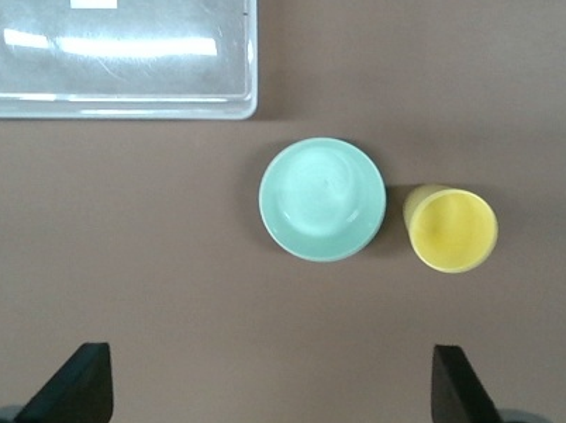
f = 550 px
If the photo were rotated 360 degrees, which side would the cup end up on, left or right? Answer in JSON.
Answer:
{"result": "right"}
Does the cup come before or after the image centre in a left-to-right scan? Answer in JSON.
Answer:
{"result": "after"}
